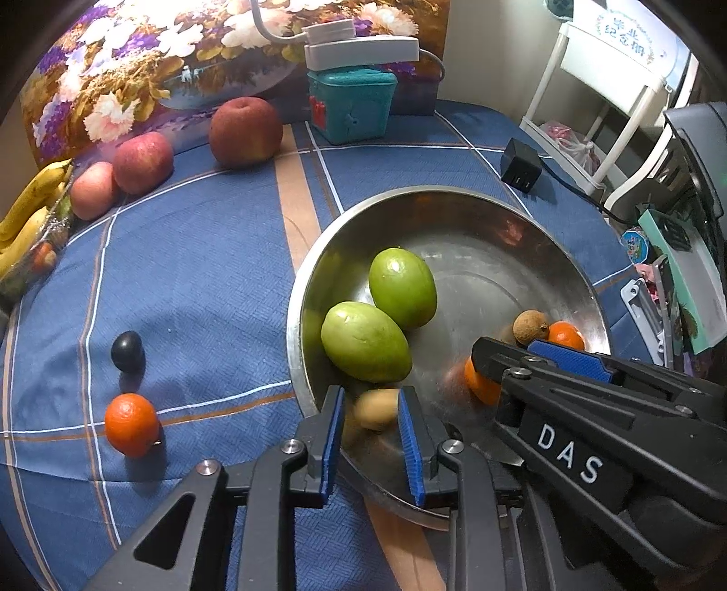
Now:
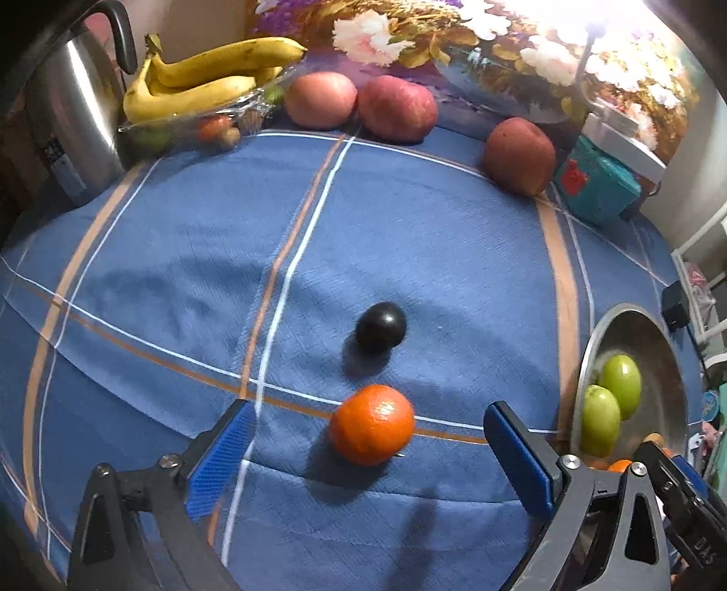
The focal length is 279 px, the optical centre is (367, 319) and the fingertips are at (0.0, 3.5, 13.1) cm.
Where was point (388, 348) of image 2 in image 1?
[141, 364]
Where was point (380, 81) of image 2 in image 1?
[118, 152]
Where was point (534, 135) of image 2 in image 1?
[235, 109]
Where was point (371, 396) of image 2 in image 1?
[113, 404]
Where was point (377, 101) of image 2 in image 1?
[119, 170]
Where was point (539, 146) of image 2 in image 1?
[240, 115]
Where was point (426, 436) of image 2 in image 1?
[182, 422]
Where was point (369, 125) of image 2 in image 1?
[127, 191]
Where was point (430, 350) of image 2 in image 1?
[167, 352]
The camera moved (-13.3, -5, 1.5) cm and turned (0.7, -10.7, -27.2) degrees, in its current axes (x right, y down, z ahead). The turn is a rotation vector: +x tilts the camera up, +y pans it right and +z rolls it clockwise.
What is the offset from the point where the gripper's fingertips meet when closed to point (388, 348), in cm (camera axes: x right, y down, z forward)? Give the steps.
Match in image 1: (141, 364)
Lens distortion: too large to triangulate
Depth: about 14.0 cm
Right of the camera = (x - centre x) * depth / focal length = (388 - 367) * 14.0 / 279 = 1.1 cm
Down from the camera = (y - centre y) * depth / focal length = (348 - 319) * 14.0 / 279 = 1.5 cm
Offset = (right, down, depth) - fingertips = (1.1, 1.5, 14.0) - (0.0, 3.5, 13.1) = (1.1, -2.0, 0.9) cm
Would the fingertips close on that exact spot? maybe
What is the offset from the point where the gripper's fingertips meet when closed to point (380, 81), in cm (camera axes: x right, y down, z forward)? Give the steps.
Match in image 1: (118, 152)
Lens distortion: too large to triangulate
Depth: about 18.7 cm
Right of the camera: about 1.2 cm
Down from the camera: about -21.9 cm
Offset = (right, down, depth) - fingertips = (1.2, -21.9, 18.7) - (0.0, 3.5, 13.1) = (1.2, -25.4, 5.6) cm
Would the fingertips close on that exact spot? no
